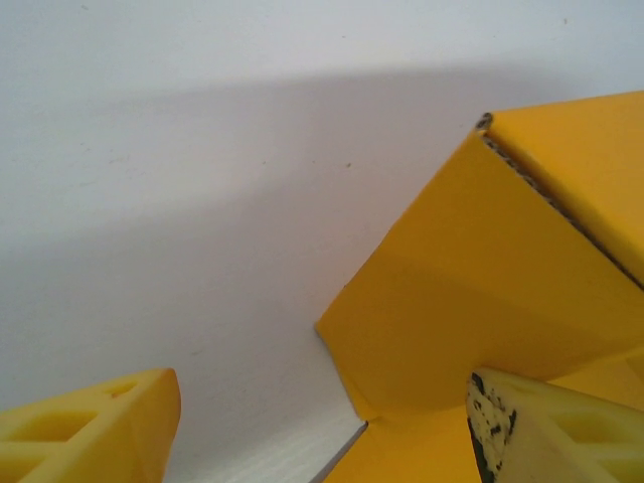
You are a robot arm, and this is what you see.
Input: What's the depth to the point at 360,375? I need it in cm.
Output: 13.5cm.
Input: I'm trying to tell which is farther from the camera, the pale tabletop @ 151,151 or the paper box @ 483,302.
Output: The pale tabletop.
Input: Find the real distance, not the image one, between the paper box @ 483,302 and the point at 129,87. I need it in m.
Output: 0.143m.
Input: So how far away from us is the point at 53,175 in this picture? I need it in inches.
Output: 5.1in.
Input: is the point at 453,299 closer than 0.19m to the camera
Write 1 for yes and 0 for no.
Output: 1
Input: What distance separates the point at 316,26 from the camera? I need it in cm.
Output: 19.1cm.
